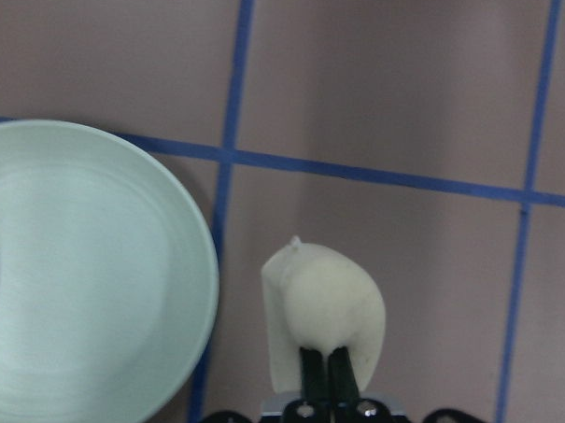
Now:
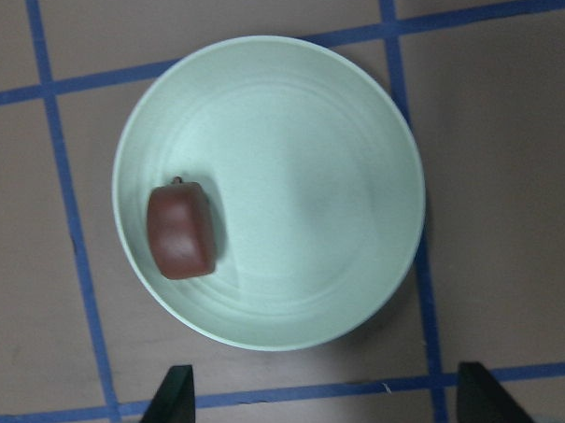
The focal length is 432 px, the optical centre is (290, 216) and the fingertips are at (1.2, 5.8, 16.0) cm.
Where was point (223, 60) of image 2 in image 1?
[45, 136]
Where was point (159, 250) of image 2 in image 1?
out of view
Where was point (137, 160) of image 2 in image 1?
out of view
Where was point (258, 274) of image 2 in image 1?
[18, 366]
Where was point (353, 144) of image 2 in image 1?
[162, 250]
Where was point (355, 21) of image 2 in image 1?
[195, 138]
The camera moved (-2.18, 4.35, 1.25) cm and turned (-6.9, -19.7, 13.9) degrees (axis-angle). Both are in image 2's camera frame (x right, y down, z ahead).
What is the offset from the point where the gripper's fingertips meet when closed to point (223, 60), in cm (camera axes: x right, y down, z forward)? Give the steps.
Match in image 1: (45, 136)
Lens distortion: small
With the camera's turn undone = (45, 136) rotated by (6.9, 19.7, -13.9) degrees = (195, 133)
Shift in y = 133 − 60 = 73 px
Pixels from centre = 133 − 216 = -83 px
Depth = (focal length × move down − pixels from centre × move ahead) / shift = (432 × 4.35 − (-83) × 1.25) / 73 = (1879.2 − (-103.75)) / 73 = 1982.95 / 73 = 27.2 cm
Right of the camera = (x − centre x) × depth / focal length = (223 − 290) × 27.2 / 432 = -4.2 cm
Down from the camera = (y − centre y) × depth / focal length = (60 − 216) × 27.2 / 432 = -9.8 cm
Offset = (right, down, depth) − fingertips = (-4.2, -9.8, 27.2) − (1.2, 5.8, 16.0) = (-5.4, -15.6, 11.2) cm
Between the fingers? no
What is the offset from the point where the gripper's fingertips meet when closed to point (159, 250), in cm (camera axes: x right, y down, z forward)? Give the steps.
Match in image 1: out of view, so can't triangulate
Depth ≈ 27.0 cm
Right of the camera = (x − centre x) × depth / focal length = (159 − 290) × 27.0 / 432 = -8.2 cm
Down from the camera = (y − centre y) × depth / focal length = (250 − 216) × 27.0 / 432 = 2.1 cm
Offset = (right, down, depth) − fingertips = (-8.2, 2.1, 27.0) − (1.2, 5.8, 16.0) = (-9.4, -3.7, 11.0) cm
Between the fingers? no
